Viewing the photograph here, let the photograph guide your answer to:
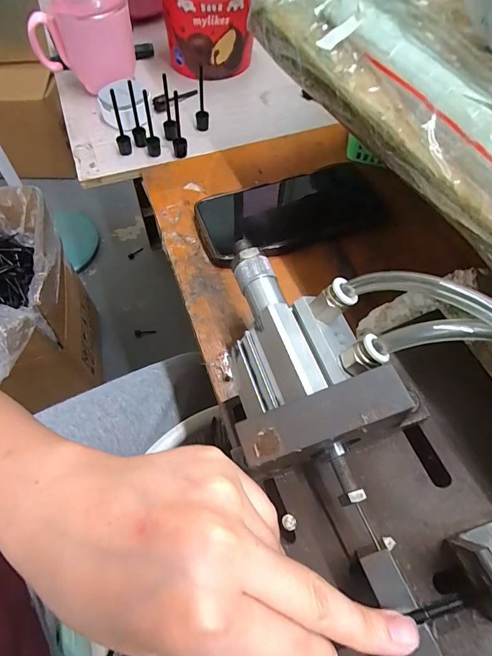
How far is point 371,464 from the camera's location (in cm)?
20.4

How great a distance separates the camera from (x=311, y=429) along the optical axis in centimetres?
15.1

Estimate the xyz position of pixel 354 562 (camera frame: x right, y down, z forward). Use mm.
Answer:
(53, 121, 189)

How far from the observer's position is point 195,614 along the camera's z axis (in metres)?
0.10

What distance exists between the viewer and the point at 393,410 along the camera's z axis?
0.485ft

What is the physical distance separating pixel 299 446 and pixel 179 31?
493mm

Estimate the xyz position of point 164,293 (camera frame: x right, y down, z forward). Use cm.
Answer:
(-27.1, -10.3, 114.0)

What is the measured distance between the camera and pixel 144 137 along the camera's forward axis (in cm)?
39.0

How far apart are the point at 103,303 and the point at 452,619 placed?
1.16m

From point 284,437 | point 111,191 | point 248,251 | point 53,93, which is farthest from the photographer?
point 111,191

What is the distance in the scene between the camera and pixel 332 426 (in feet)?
0.49

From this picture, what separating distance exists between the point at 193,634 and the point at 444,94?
0.24 meters

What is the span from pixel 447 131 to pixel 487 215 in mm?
48

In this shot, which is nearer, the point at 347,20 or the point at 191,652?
the point at 191,652

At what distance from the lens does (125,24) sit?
0.41 meters

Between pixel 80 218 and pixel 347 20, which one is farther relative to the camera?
pixel 80 218

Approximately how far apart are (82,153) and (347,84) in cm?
29.7

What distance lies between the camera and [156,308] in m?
1.12

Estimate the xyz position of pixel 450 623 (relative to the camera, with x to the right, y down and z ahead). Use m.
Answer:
(0.090, 0.134, 0.171)

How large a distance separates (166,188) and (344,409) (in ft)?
0.99

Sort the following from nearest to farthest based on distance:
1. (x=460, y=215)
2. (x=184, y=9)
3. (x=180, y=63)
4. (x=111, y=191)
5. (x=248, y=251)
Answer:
1. (x=460, y=215)
2. (x=248, y=251)
3. (x=184, y=9)
4. (x=180, y=63)
5. (x=111, y=191)

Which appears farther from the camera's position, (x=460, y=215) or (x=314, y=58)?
(x=314, y=58)

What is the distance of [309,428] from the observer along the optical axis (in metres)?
0.15
